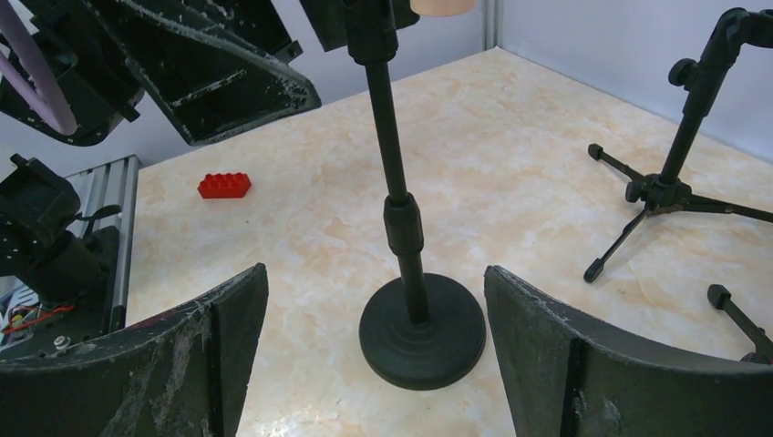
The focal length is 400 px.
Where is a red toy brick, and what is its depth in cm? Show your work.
Pixel: (226, 186)
Opposite edges: (199, 185), (250, 185)
Span in the image = 250 - 199 = 51 px
Real span ≈ 7.0 cm
Depth = focal length × real span / span in the image = 400 × 7.0 / 51 = 54.9 cm
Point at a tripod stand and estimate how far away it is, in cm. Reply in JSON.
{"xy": [745, 27], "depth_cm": 27.1}
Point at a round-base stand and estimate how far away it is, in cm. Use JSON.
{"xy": [422, 355], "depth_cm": 31.6}
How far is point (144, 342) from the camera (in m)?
0.08
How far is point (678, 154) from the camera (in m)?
0.35
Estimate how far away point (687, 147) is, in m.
0.34
